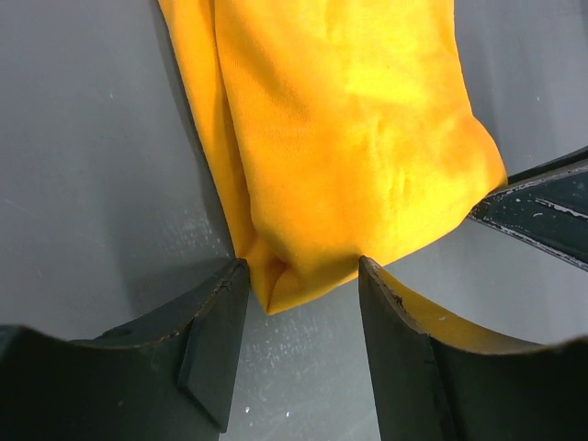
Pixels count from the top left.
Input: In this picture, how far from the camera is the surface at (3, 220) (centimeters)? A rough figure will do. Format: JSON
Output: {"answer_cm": 11}
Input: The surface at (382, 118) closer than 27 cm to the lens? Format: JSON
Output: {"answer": true}
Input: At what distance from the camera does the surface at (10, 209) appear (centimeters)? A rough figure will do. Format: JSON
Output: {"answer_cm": 11}
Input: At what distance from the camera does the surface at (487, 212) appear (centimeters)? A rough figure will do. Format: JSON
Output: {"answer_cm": 21}
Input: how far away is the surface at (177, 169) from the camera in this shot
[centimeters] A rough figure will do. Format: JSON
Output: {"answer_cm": 14}
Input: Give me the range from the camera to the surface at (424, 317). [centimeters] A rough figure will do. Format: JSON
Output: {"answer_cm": 8}
